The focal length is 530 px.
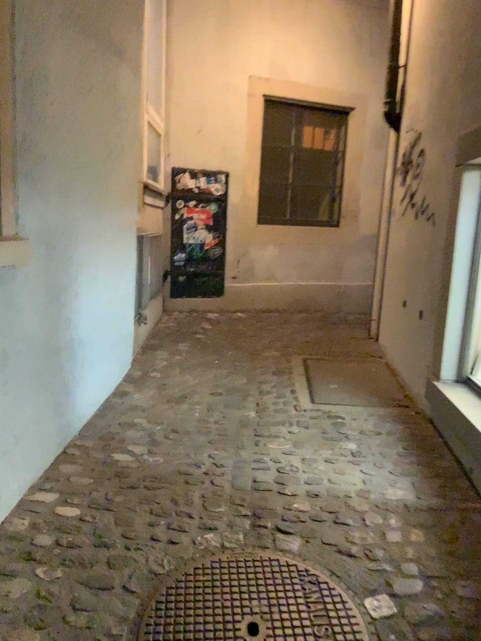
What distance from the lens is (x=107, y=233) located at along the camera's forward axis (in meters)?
3.01

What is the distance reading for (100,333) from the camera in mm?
3008

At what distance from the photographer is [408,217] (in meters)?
3.64

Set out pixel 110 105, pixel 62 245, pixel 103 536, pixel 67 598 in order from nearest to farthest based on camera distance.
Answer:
pixel 67 598 < pixel 103 536 < pixel 62 245 < pixel 110 105

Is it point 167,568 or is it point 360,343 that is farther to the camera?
point 360,343

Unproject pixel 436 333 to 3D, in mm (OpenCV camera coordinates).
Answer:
(1080, 108, 2912)

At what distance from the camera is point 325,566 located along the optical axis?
1856mm

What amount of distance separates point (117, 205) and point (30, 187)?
3.64 ft

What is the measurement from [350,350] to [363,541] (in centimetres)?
242

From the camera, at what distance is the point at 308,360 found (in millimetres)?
4023

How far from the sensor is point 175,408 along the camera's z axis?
3.10 m

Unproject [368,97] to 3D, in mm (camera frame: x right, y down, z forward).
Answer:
(1094, -1834, 4500)

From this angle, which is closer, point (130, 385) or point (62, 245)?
point (62, 245)

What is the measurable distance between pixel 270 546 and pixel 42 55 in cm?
209

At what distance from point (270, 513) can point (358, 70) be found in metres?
3.76

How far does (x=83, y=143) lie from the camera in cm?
258

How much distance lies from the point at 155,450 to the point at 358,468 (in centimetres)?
98

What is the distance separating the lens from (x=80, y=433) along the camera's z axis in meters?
2.69

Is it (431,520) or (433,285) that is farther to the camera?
(433,285)

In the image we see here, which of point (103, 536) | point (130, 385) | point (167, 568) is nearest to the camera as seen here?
point (167, 568)

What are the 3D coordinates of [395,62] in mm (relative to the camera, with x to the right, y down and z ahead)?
(1100, -1767, 3729)

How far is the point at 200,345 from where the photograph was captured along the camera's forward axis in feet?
14.2

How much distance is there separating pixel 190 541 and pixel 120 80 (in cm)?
253
